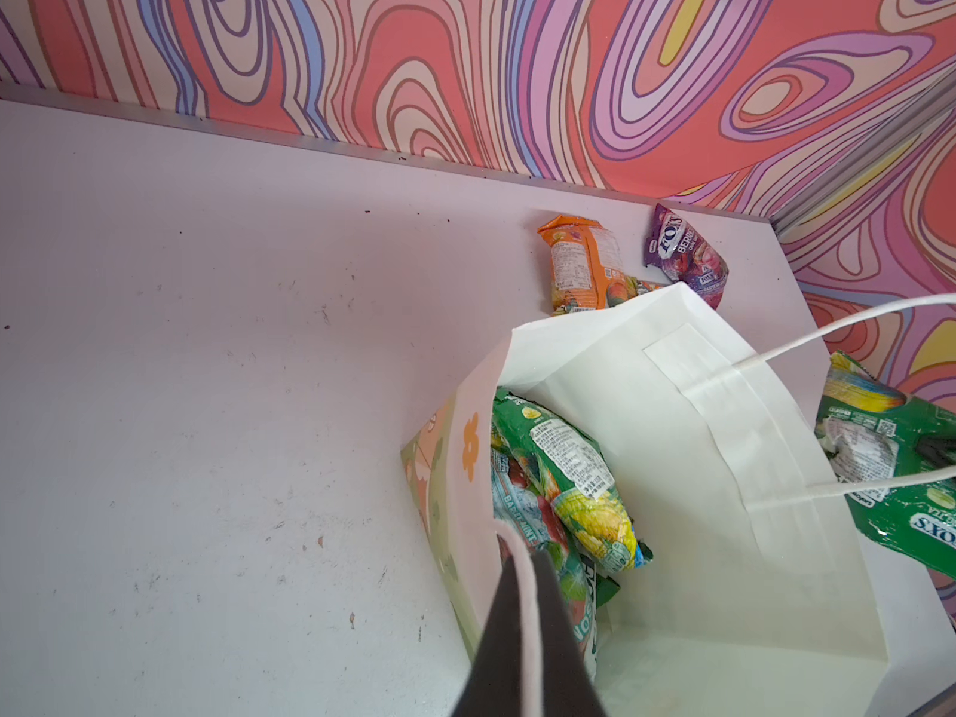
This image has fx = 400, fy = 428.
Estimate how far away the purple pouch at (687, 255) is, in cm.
59.1
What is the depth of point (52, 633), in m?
0.266
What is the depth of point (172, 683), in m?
0.277
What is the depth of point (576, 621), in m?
0.274
